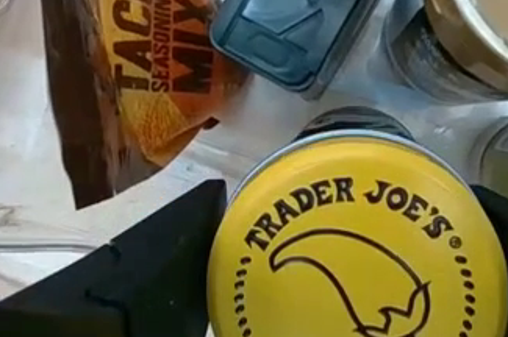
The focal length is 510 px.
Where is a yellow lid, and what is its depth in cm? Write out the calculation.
Position in the image: (357, 281)
Endpoints: (210, 265), (504, 265)
Apparent span = 504 − 210 = 294 px
Physical span ≈ 4.4 cm
Distance from the camera = focal length × physical span ÷ apparent span = 510 × 4.4 ÷ 294 = 7.6 cm
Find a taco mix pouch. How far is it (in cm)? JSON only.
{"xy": [143, 77], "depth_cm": 14.3}
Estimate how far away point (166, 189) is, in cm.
22.1
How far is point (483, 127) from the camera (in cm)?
21.1
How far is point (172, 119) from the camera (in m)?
0.158
